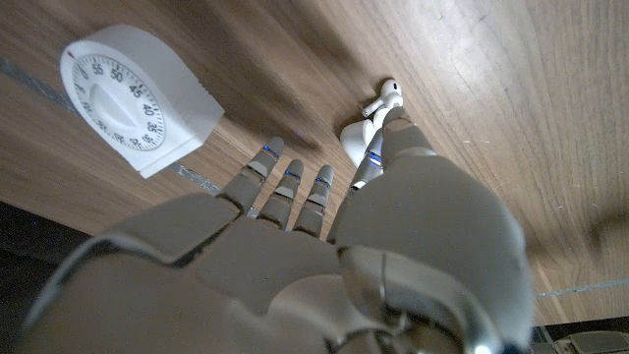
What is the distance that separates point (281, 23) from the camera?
0.488 feet

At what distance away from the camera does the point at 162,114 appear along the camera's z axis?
0.15m

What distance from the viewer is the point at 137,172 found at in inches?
10.04

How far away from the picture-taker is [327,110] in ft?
0.63

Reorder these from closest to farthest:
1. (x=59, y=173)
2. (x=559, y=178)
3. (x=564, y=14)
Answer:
(x=564, y=14)
(x=559, y=178)
(x=59, y=173)

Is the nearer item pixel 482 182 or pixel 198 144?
pixel 198 144

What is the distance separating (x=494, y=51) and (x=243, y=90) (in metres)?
0.19

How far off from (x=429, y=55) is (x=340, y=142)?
0.294 feet

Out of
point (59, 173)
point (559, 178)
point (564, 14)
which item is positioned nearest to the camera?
point (564, 14)

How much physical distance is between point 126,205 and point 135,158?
17.1cm

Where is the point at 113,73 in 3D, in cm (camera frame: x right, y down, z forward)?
(-13.2, -6.6, 14.1)

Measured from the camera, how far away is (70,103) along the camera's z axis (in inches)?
7.82

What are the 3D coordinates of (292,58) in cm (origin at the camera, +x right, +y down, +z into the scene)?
(-1.9, -8.7, 16.4)

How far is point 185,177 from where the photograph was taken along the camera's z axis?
25.7 centimetres

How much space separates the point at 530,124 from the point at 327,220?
226 mm

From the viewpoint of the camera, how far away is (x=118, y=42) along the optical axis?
14.0 centimetres

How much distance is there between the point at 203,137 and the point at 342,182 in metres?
0.14

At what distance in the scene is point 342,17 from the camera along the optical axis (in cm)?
14.5

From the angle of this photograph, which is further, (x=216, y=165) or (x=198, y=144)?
(x=216, y=165)

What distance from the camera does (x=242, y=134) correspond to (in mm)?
212

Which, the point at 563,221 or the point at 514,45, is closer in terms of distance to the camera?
the point at 514,45

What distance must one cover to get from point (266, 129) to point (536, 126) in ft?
0.79

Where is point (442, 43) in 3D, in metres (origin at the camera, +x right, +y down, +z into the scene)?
(0.087, -0.091, 0.152)
